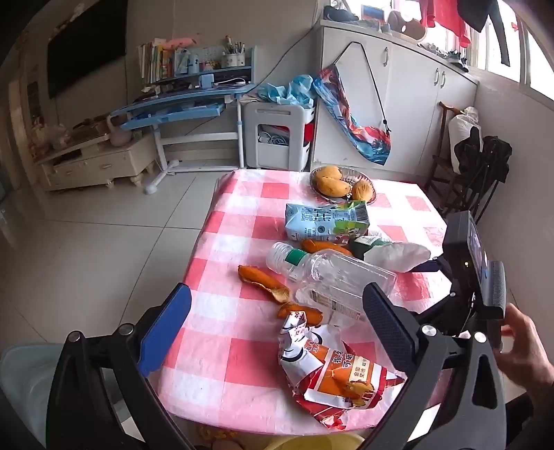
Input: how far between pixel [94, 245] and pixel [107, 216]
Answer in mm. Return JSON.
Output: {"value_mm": 247}
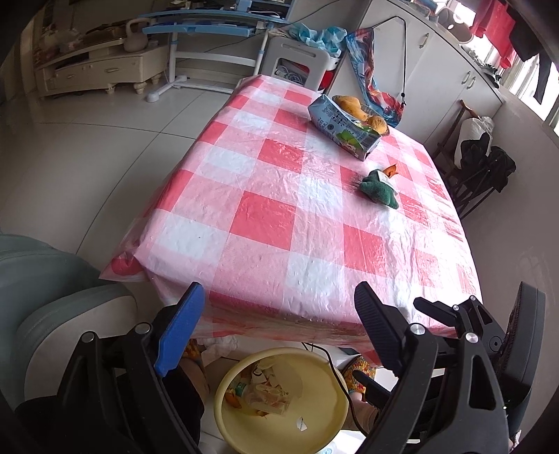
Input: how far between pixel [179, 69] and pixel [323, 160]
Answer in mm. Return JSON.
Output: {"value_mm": 1621}
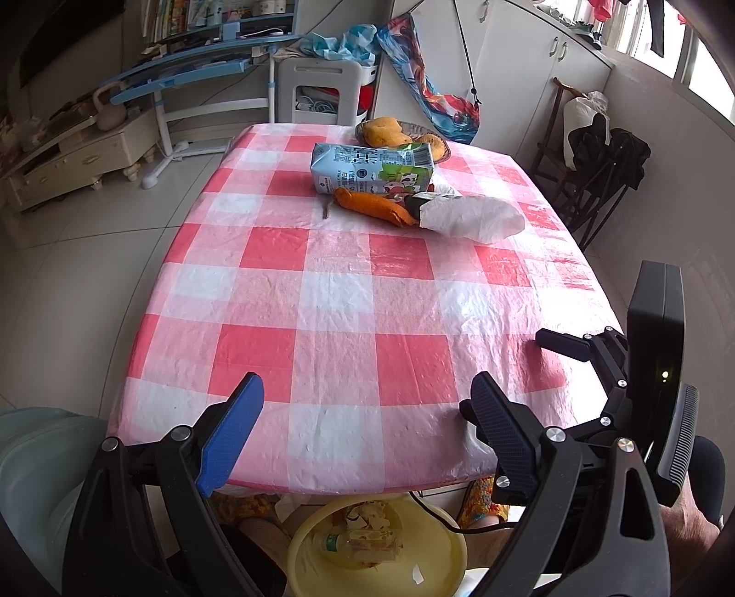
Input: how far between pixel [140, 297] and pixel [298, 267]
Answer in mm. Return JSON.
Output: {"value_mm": 745}
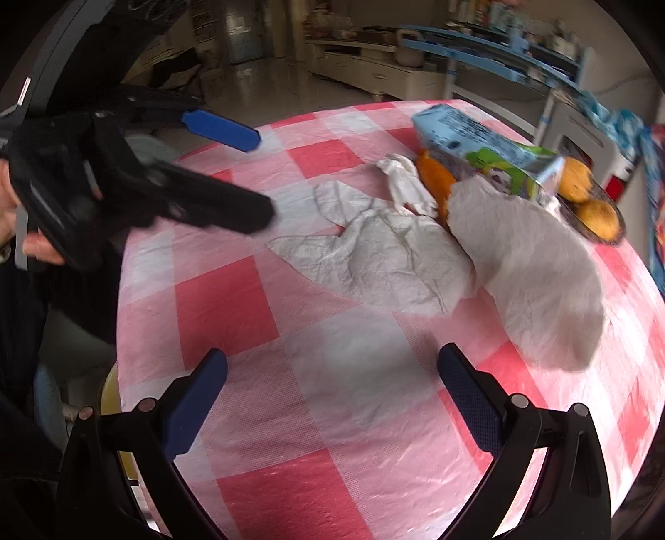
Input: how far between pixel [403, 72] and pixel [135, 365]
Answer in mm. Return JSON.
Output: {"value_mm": 1549}
